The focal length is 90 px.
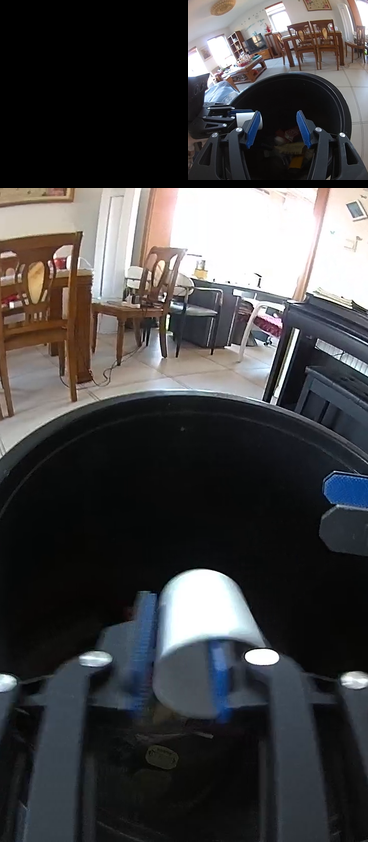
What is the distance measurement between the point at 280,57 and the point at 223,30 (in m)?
3.90

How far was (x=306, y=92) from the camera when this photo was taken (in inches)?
9.55

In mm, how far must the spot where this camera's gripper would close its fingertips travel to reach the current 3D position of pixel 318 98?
141

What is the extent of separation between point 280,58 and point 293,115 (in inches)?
122.26

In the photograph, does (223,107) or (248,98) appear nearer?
(223,107)

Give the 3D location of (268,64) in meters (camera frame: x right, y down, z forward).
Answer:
(-0.343, -0.900, 2.964)

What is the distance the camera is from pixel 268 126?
0.36m

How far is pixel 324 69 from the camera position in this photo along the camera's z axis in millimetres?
1626

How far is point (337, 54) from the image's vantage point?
1.33 m

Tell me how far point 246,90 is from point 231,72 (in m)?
2.44

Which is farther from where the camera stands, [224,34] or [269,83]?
[224,34]

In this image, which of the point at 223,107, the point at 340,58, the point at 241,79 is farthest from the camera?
the point at 241,79

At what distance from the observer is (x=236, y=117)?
158 millimetres

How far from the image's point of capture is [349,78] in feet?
3.82

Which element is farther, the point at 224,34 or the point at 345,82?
the point at 224,34

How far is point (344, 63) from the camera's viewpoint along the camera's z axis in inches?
59.03

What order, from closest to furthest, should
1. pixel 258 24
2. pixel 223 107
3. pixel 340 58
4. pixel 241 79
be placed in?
pixel 223 107 → pixel 340 58 → pixel 241 79 → pixel 258 24

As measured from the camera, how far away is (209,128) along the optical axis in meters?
0.10

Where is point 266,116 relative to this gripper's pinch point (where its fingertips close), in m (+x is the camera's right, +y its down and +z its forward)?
(-0.047, 0.063, 0.199)

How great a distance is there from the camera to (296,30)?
4.322ft

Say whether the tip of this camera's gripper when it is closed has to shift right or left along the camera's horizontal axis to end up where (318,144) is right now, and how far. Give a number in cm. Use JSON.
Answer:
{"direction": "right", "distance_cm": 3.4}

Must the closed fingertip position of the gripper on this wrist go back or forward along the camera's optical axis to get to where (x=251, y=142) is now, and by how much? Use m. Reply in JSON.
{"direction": "back", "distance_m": 0.057}

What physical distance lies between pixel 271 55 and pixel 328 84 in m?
3.56

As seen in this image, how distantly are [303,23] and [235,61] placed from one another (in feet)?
14.33

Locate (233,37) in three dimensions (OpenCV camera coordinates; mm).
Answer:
(-2435, -2874, 3552)

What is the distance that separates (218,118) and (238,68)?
2467 millimetres

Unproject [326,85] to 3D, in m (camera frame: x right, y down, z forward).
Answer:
(0.115, -0.012, 0.180)
